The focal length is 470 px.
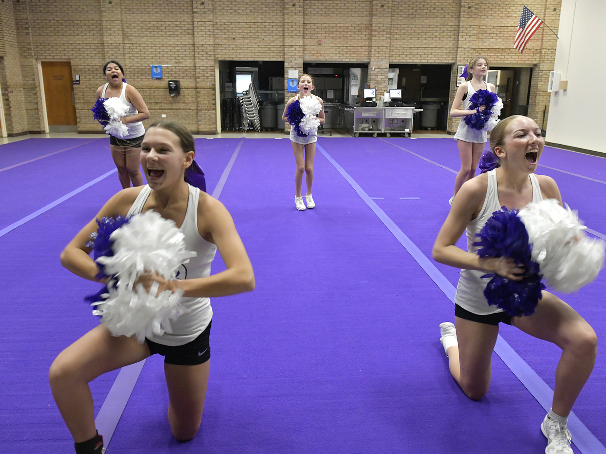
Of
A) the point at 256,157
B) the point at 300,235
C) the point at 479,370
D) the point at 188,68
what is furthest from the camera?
the point at 188,68

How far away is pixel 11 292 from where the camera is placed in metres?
3.74

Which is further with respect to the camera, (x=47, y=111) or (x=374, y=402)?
(x=47, y=111)

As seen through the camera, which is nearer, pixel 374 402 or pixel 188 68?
pixel 374 402

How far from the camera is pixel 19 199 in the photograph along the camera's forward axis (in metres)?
6.77

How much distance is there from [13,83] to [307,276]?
636 inches

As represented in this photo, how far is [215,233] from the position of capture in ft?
6.61

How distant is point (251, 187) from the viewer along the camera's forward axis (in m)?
7.78

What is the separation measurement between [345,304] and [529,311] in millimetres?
1776

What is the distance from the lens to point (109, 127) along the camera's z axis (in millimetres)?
5455

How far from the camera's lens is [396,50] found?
16.6 meters

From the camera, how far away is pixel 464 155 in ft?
19.0

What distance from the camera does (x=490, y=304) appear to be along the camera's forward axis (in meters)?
2.02

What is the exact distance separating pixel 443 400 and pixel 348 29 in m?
15.9

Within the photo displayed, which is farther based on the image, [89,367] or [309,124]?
[309,124]

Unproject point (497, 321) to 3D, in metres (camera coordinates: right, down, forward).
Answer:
(0.97, 0.47, 2.34)

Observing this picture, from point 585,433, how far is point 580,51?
13416 mm

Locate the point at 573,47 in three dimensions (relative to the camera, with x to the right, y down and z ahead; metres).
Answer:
(7.54, -5.02, 12.99)

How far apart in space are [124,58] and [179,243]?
16389 millimetres

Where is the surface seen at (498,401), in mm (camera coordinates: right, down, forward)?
(1027, 918, 2475)

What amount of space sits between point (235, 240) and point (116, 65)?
4.61m

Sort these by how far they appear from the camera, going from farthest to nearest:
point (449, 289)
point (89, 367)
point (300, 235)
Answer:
point (300, 235), point (449, 289), point (89, 367)

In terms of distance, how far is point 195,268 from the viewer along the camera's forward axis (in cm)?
215
